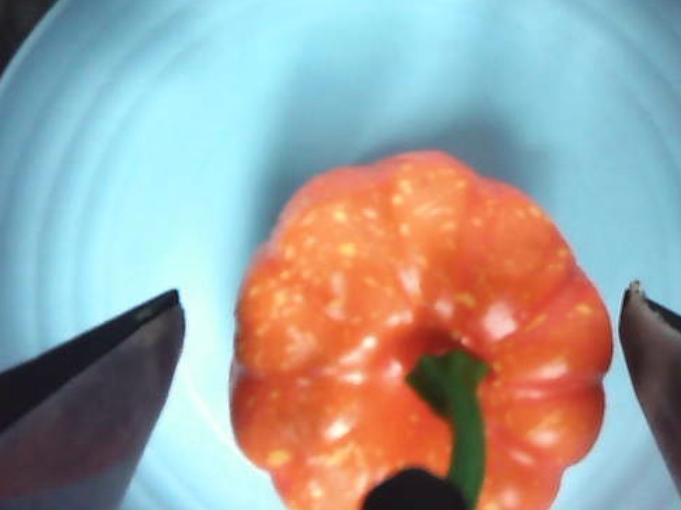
sideways and vertical correction to aim the gripper at the plate at pixel <128, 102> in cm?

Left 6.9 centimetres, up 3.4 centimetres.

How much does the wrist need to advance for the fingertips to be even with the plate at pixel <128, 102> in cm?

4.2 centimetres.

Which way is the pumpkin at pixel <428, 388> from the fingertips, left or right, and how far in cm?

Right 0.4 centimetres.

